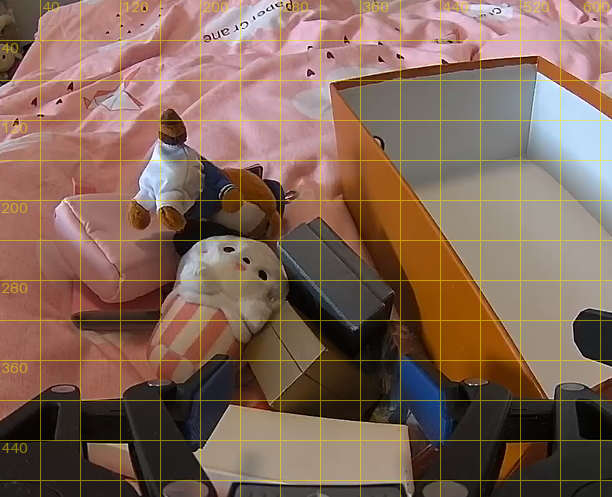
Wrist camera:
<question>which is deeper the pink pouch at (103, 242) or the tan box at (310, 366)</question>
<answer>the pink pouch</answer>
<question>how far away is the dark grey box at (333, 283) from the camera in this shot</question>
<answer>10.1in</answer>
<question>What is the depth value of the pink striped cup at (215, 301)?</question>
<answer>10.4in</answer>
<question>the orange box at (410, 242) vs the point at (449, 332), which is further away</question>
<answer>the orange box at (410, 242)</answer>
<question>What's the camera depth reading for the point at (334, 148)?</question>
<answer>17.1in</answer>
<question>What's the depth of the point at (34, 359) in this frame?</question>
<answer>8.4in</answer>
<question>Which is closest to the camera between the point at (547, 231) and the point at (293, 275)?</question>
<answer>the point at (293, 275)</answer>
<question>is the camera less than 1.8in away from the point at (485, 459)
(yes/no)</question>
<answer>no</answer>
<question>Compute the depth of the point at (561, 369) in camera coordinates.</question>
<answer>10.2in</answer>
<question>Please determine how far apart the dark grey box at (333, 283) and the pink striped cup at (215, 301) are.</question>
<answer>2.9in</answer>
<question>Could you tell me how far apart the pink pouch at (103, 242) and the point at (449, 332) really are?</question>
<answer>8.7in</answer>
